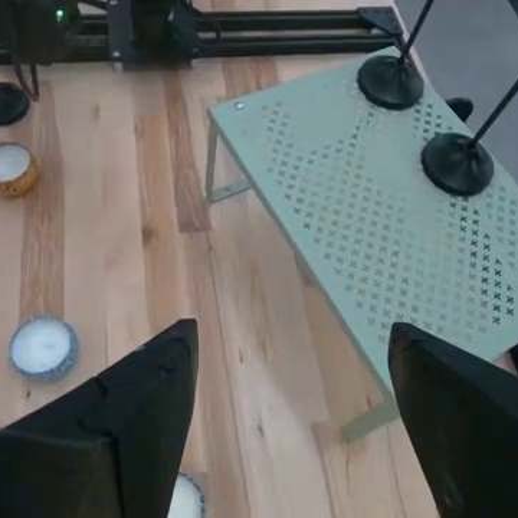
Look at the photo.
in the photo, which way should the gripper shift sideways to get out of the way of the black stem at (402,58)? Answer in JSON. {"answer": "left"}
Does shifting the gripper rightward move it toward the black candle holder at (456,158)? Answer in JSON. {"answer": true}
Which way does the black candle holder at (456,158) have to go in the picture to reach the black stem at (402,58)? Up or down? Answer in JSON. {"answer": "up"}
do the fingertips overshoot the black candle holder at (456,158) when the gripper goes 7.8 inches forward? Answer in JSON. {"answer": false}
